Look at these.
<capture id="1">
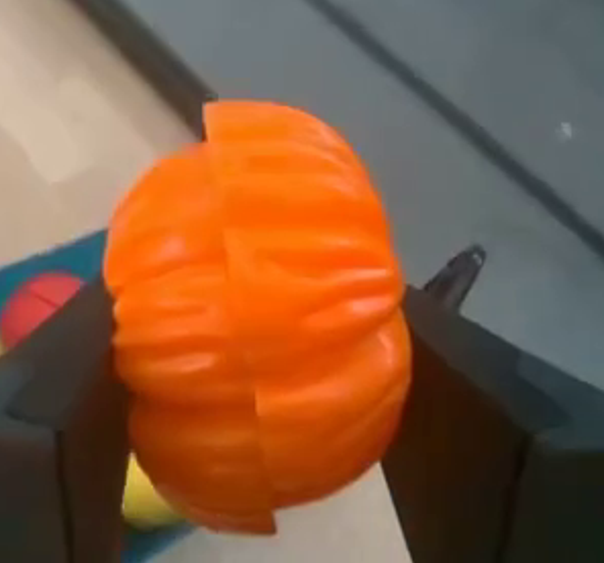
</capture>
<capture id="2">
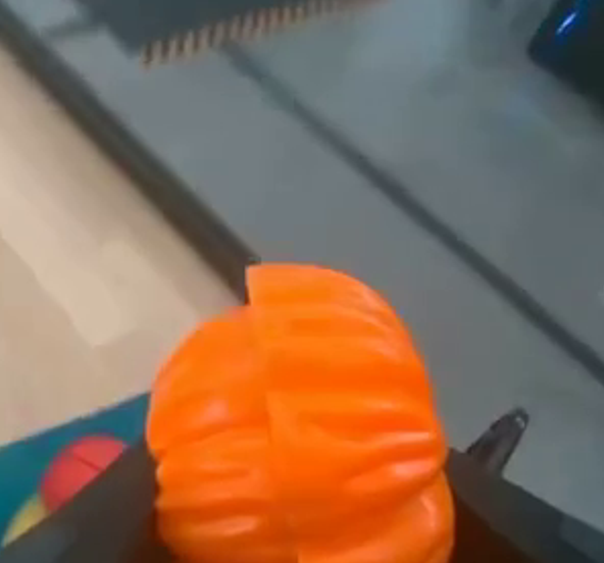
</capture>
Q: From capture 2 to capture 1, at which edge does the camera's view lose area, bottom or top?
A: top
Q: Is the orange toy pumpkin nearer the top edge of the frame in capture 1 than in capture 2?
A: yes
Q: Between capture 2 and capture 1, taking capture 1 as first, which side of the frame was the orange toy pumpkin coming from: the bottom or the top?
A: the top
